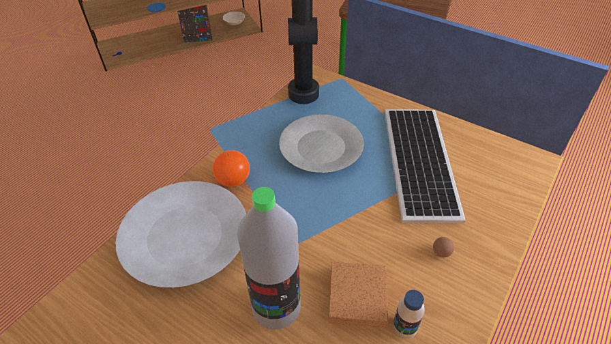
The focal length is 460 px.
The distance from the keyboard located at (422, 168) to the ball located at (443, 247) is 226 mm.
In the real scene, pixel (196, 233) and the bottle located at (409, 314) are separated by 453 mm, point to point.
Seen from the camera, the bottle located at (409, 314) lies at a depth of 742 mm.
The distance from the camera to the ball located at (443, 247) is 882 mm.
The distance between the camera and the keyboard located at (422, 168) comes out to 1050 mm.
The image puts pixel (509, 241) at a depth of 931 mm.
